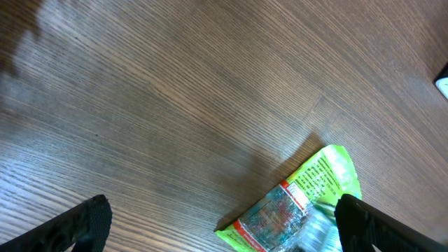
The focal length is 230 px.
In this image, how far are the gripper's fingertips from the green snack packet? Use a full sentence. Right now, the green snack packet is 20.5 centimeters from the gripper tips.
